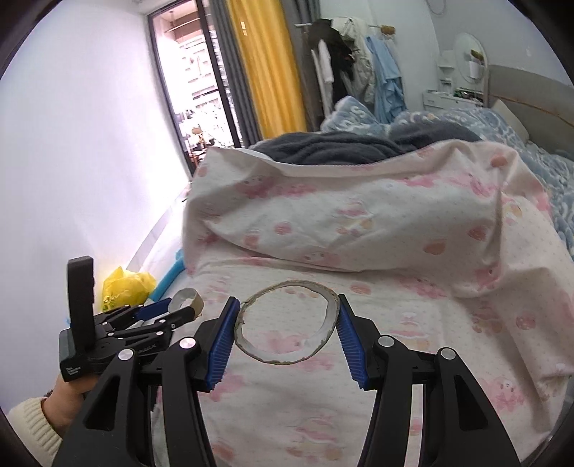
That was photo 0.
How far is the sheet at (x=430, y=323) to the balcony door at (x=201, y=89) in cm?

337.8 centimeters

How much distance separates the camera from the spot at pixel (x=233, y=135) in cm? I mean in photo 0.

207.5 centimeters

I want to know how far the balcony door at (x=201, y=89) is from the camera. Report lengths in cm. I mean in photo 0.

236.9 centimeters

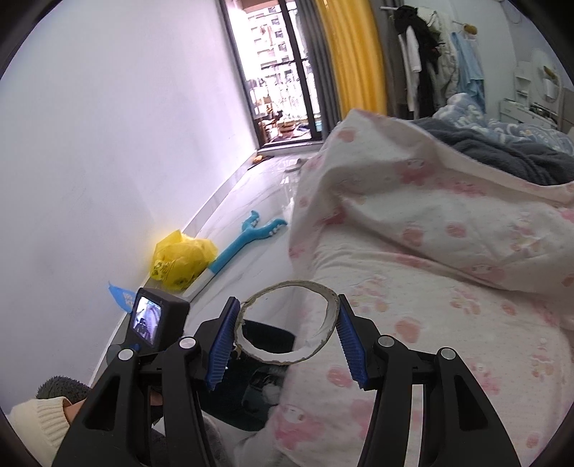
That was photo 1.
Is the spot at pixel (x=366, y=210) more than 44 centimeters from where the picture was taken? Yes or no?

no

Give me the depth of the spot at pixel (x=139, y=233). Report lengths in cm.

89.3 centimeters

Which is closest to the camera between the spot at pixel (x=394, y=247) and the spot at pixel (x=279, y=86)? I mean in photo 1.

the spot at pixel (x=394, y=247)

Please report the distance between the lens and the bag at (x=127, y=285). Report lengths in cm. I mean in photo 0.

87.8 centimeters

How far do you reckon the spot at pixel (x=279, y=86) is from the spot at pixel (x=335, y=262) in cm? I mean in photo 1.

306.9 centimeters

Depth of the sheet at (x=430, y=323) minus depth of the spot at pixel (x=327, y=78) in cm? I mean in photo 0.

-110.6 centimeters

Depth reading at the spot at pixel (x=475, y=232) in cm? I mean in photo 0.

19.5 centimeters

